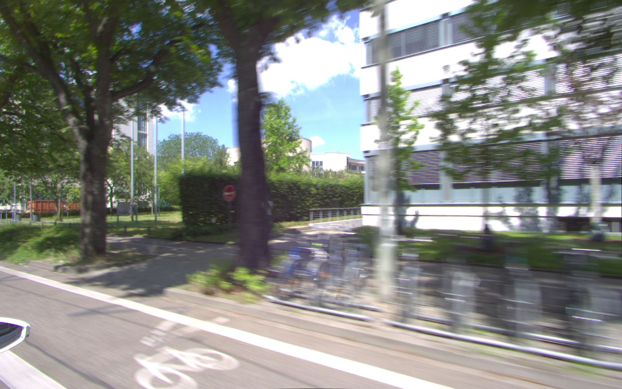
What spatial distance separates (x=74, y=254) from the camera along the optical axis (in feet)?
30.5

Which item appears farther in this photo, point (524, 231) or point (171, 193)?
point (171, 193)

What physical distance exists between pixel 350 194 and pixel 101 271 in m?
21.5

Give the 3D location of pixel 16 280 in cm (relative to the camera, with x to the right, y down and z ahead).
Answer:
(-621, 162, 669)

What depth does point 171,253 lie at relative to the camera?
32.4ft

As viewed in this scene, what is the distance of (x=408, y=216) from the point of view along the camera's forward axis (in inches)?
646

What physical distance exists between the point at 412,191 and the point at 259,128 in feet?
30.9

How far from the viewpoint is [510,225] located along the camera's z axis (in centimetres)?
1403

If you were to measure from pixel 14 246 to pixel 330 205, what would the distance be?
18.3 metres

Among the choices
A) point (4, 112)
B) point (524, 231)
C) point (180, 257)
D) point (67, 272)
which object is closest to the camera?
point (67, 272)

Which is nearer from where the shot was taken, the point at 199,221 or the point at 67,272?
the point at 67,272

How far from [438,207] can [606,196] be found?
6172mm

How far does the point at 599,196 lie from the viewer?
10.1m

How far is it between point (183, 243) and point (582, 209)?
52.2 ft

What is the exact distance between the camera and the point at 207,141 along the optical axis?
5782 cm

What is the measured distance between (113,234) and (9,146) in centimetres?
544

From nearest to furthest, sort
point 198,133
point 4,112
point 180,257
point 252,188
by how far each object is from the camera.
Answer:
point 252,188 → point 180,257 → point 4,112 → point 198,133

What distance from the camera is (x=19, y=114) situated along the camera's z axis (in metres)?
16.1

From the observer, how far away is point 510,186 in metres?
14.1

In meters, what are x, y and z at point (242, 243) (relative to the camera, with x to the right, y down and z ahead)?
(-1.27, 0.76, 5.87)

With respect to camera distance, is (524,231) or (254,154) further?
(524,231)

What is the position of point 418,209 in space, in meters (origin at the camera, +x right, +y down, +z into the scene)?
(5.43, 0.46, 16.08)

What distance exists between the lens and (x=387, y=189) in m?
4.78
